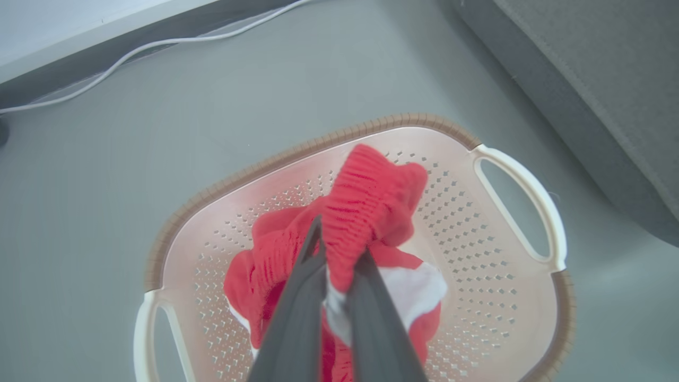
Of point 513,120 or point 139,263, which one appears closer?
point 139,263

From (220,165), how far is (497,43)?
45.7cm

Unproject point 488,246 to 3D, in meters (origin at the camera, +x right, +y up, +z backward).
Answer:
(0.146, -0.044, -0.254)

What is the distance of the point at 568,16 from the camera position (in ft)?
0.868

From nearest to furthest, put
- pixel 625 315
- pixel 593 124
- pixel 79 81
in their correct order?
pixel 593 124
pixel 625 315
pixel 79 81

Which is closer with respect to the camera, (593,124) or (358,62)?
(593,124)

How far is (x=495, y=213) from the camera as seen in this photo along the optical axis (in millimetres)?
235

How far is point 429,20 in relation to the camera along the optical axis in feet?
1.584

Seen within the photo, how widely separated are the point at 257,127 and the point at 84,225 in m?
0.293

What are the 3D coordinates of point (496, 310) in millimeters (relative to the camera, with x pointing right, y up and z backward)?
(150, -105, -245)

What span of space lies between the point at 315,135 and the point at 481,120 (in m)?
0.275

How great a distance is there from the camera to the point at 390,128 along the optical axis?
240mm

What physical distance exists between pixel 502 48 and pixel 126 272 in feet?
2.062

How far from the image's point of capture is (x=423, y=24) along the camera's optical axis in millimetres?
480

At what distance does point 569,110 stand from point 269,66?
44.7 centimetres

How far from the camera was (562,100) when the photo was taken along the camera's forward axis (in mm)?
318

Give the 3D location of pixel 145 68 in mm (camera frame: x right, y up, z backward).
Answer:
(-341, 233, -433)

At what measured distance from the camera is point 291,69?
44.1 cm

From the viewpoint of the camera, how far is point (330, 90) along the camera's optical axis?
432mm

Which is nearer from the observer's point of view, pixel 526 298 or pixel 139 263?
pixel 526 298

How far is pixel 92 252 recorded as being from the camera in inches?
13.80

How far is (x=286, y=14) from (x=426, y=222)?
45.7 cm

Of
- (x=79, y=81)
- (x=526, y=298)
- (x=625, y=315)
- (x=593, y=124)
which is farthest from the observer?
(x=79, y=81)
